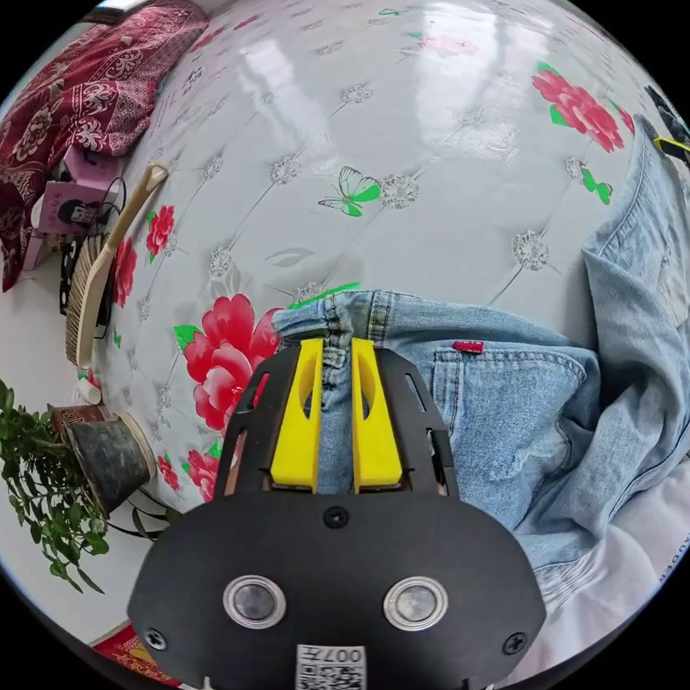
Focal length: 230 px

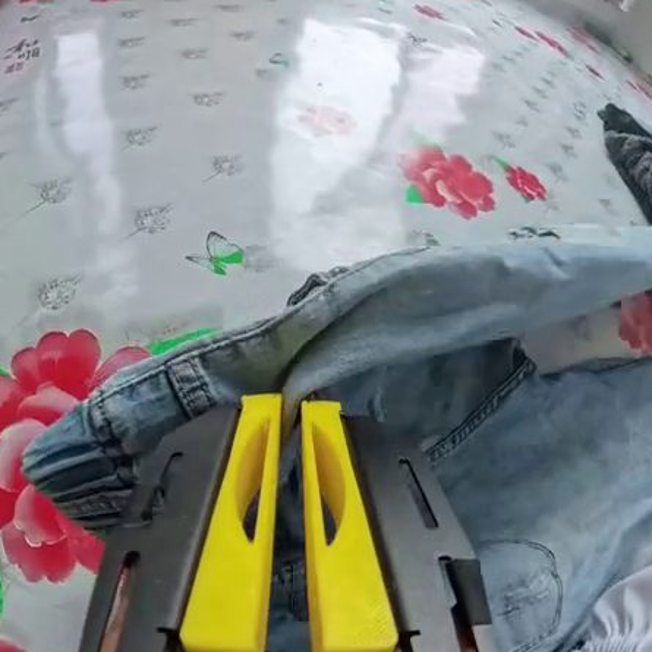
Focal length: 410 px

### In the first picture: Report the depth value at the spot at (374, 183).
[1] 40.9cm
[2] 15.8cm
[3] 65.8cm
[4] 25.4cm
2

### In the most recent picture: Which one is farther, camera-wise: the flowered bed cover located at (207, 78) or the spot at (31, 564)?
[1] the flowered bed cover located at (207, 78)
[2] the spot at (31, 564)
1

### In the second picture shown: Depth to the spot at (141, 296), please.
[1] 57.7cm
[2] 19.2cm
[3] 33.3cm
3

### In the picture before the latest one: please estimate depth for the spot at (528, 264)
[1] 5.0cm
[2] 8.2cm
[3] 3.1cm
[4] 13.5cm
4

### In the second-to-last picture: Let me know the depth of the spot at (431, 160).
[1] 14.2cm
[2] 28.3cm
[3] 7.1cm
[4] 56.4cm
1

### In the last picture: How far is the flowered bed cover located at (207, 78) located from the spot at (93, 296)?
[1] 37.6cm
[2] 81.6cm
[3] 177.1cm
1

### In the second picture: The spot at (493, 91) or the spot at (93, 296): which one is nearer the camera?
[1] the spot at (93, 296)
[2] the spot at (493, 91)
1

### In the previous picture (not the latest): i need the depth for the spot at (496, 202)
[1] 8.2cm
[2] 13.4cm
2

